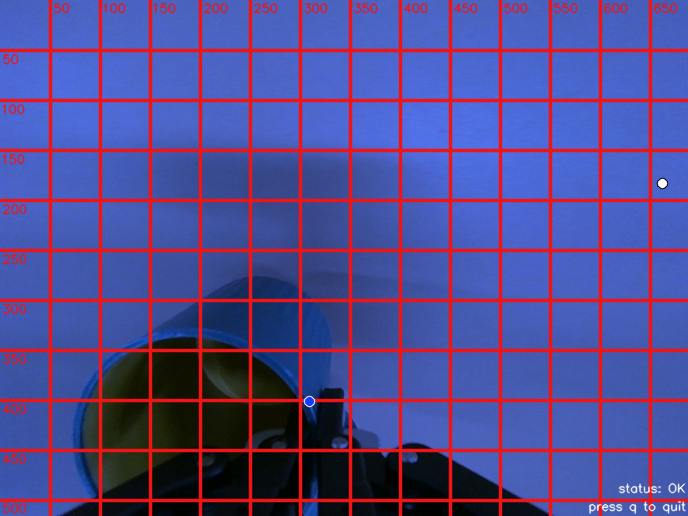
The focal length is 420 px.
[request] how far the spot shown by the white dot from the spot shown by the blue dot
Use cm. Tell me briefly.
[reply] My estimate is 21.9 cm.
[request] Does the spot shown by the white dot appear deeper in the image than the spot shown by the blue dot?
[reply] yep
